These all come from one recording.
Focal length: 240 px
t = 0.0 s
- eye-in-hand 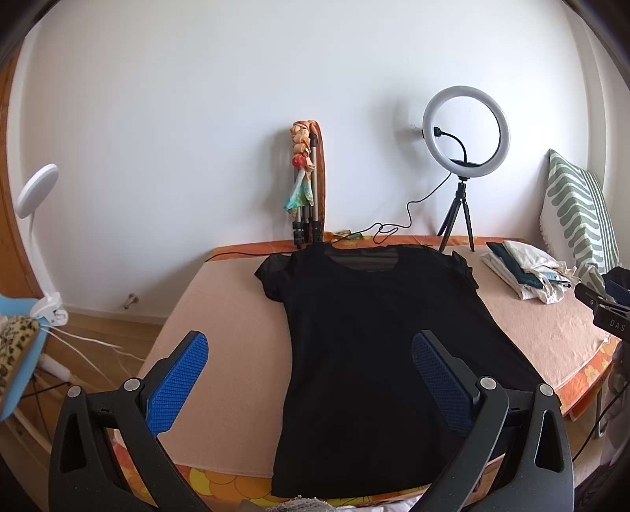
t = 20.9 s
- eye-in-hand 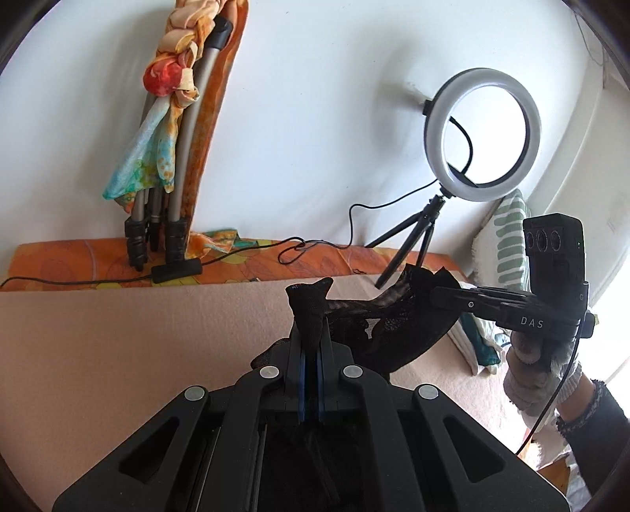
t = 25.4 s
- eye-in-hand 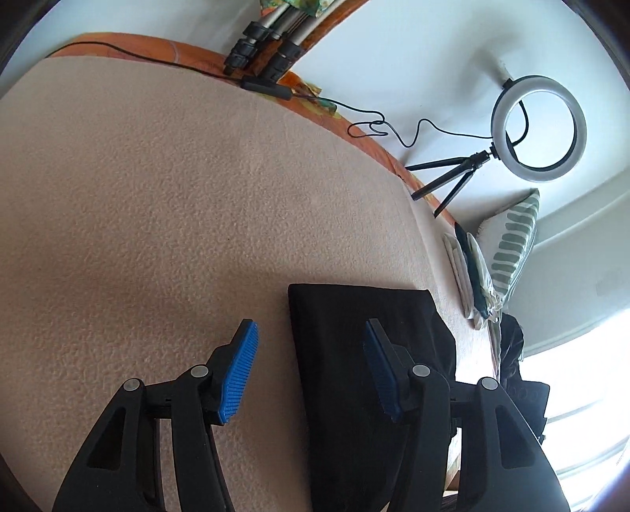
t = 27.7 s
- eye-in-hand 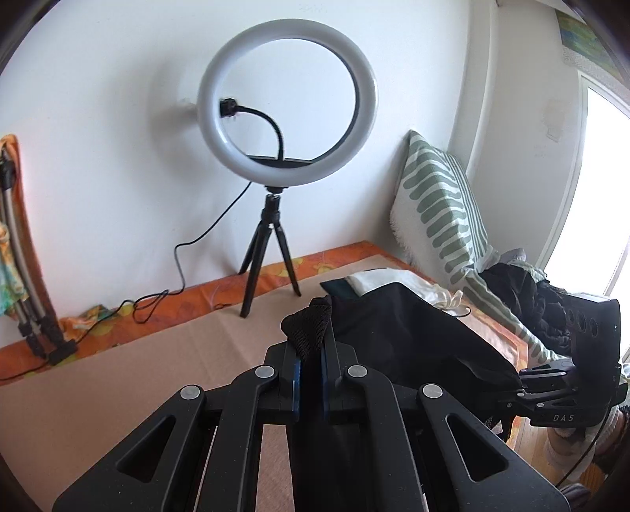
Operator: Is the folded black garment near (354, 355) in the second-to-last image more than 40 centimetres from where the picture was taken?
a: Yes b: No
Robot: b: No
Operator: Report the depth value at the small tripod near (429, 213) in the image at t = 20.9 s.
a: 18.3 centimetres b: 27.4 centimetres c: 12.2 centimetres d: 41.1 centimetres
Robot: d: 41.1 centimetres
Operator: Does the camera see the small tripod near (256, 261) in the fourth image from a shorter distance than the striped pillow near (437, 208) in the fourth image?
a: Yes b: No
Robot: a: Yes
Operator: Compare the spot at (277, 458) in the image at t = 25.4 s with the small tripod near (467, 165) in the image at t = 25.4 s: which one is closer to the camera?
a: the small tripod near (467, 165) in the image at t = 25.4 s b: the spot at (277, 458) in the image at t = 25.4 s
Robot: b: the spot at (277, 458) in the image at t = 25.4 s
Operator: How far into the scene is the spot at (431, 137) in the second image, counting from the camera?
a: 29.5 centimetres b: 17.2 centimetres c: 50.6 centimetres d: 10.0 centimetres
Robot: a: 29.5 centimetres
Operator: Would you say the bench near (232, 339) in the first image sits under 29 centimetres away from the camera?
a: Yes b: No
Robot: b: No
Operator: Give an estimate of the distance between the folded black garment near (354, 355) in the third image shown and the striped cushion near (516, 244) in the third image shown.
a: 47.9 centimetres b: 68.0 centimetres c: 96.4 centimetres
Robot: c: 96.4 centimetres
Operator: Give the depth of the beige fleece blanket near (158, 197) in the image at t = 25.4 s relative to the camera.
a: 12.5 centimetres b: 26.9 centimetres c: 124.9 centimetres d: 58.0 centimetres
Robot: a: 12.5 centimetres
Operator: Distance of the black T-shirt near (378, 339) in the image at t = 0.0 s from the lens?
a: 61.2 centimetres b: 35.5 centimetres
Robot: b: 35.5 centimetres
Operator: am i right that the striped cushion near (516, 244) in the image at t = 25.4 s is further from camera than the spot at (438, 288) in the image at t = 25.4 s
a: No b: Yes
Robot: b: Yes
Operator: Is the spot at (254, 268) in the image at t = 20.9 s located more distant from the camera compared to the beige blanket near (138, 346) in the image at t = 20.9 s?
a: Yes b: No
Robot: a: Yes
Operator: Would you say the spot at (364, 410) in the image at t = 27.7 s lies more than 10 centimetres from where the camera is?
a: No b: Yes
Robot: a: No
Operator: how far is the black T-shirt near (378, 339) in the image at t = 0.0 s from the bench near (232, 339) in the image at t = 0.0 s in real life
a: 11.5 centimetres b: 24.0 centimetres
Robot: b: 24.0 centimetres
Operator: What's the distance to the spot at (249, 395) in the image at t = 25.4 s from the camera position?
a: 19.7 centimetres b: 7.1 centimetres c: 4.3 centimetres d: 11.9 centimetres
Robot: d: 11.9 centimetres
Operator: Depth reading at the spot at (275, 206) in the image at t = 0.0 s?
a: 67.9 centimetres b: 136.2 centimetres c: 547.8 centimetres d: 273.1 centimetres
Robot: a: 67.9 centimetres
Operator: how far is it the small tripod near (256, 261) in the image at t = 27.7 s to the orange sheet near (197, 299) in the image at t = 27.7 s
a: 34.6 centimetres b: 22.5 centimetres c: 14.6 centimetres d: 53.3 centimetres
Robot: c: 14.6 centimetres
